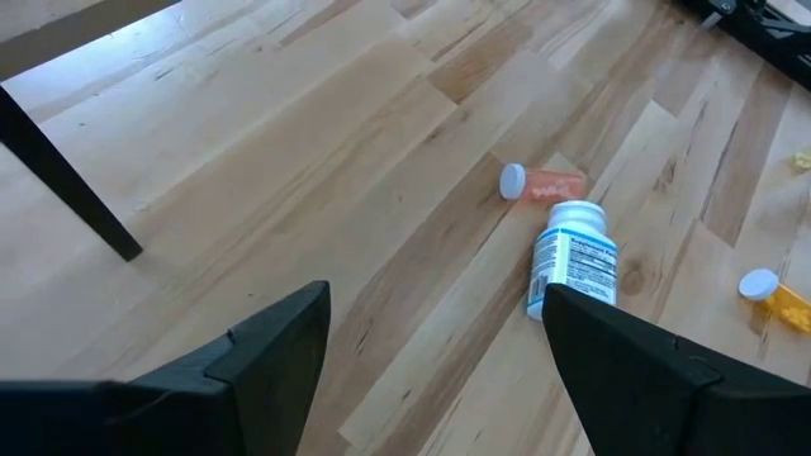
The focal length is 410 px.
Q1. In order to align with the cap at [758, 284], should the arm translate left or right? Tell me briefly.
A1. Right!

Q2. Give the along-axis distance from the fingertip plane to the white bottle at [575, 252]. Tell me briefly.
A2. 0.151m in the pointing direction.

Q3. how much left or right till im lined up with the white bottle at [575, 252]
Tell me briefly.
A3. Best guess: 0.099m right.

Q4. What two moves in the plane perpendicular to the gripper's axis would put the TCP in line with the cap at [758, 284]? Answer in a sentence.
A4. It's 0.271m right and 0.096m down in the gripper's frame.

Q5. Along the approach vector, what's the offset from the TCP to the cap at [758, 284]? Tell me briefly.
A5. Around 0.197m forward.

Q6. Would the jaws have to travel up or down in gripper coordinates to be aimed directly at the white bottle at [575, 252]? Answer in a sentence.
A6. Shift down.

